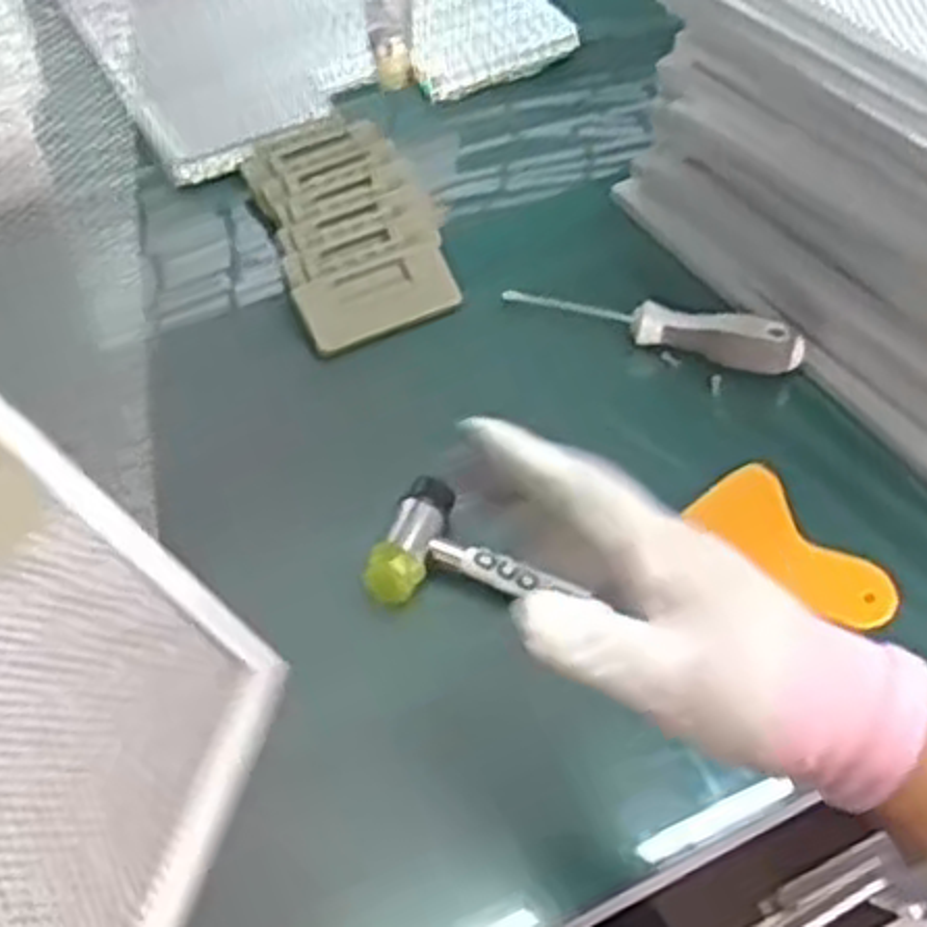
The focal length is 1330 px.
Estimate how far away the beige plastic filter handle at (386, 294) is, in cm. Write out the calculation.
Edges: (303, 324), (451, 269)
Physical span ≈ 8.5 cm
Span in pixels = √((451 - 303)² + (324 - 269)²) = 158 px
Depth = focal length × physical span / span in pixels = 1330 × 8.5 / 158 = 71.6 cm
